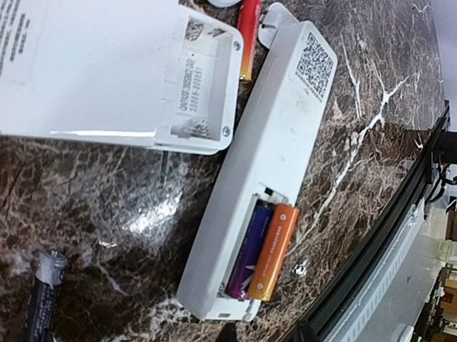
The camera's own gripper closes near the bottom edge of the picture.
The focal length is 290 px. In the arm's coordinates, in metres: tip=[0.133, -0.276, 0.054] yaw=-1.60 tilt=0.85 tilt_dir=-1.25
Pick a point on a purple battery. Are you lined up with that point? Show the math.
Purple battery: pixel (236, 289)
Where the gripper would land if lowered straight down: (221, 306)
Offset right in the picture ≈ 0.009 m
Offset up in the picture ≈ 0.005 m
Picture right, in the arm's axes = (cos(yaw), sin(yaw)) = (cos(-1.60), sin(-1.60)) = (-0.029, -1.000)
Picture up, in the arm's axes = (-sin(yaw), cos(yaw)) = (1.000, -0.029)
Move = offset right · picture right + offset up · picture up = 0.009 · (-0.029, -1.000) + 0.005 · (1.000, -0.029) = (0.005, -0.009) m
Goal = tip + move = (0.133, -0.276) + (0.005, -0.009) = (0.138, -0.285) m
Length of the move = √(0.005² + (-0.009)²) = 0.010 m
Lined up (within 0.02 m)? 0.010 < 0.02, so yes
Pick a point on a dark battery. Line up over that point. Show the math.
Dark battery: pixel (47, 282)
Where the gripper would land if lowered straight down: (221, 306)
Offset right in the picture ≈ -0.062 m
Offset up in the picture ≈ 0.027 m
Picture right, in the arm's axes = (cos(yaw), sin(yaw)) = (cos(-1.60), sin(-1.60)) = (-0.029, -1.000)
Picture up, in the arm's axes = (-sin(yaw), cos(yaw)) = (1.000, -0.029)
Move = offset right · picture right + offset up · picture up = -0.062 · (-0.029, -1.000) + 0.027 · (1.000, -0.029) = (0.029, 0.061) m
Goal = tip + move = (0.133, -0.276) + (0.029, 0.061) = (0.162, -0.215) m
Length of the move = √(0.029² + 0.061²) = 0.068 m
Lined up already (within 0.02 m)? 0.068 ≥ 0.02, so no
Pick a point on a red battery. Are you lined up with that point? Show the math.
Red battery: pixel (251, 5)
Where the gripper would land if lowered straight down: (221, 306)
Offset right in the picture ≈ 0.029 m
Offset up in the picture ≈ 0.131 m
Picture right, in the arm's axes = (cos(yaw), sin(yaw)) = (cos(-1.60), sin(-1.60)) = (-0.029, -1.000)
Picture up, in the arm's axes = (-sin(yaw), cos(yaw)) = (1.000, -0.029)
Move = offset right · picture right + offset up · picture up = 0.029 · (-0.029, -1.000) + 0.131 · (1.000, -0.029) = (0.130, -0.033) m
Goal = tip + move = (0.133, -0.276) + (0.130, -0.033) = (0.263, -0.309) m
Length of the move = √(0.130² + (-0.033)²) = 0.134 m
Lined up (within 0.02 m)? 0.134 ≥ 0.02, so no
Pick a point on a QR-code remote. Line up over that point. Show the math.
QR-code remote: pixel (314, 67)
Where the gripper would land if lowered straight down: (221, 306)
Offset right in the picture ≈ 0.060 m
Offset up in the picture ≈ 0.103 m
Picture right, in the arm's axes = (cos(yaw), sin(yaw)) = (cos(-1.60), sin(-1.60)) = (-0.029, -1.000)
Picture up, in the arm's axes = (-sin(yaw), cos(yaw)) = (1.000, -0.029)
Move = offset right · picture right + offset up · picture up = 0.060 · (-0.029, -1.000) + 0.103 · (1.000, -0.029) = (0.101, -0.063) m
Goal = tip + move = (0.133, -0.276) + (0.101, -0.063) = (0.234, -0.339) m
Length of the move = √(0.101² + (-0.063)²) = 0.119 m
Lined up already (within 0.02 m)? 0.119 ≥ 0.02, so no
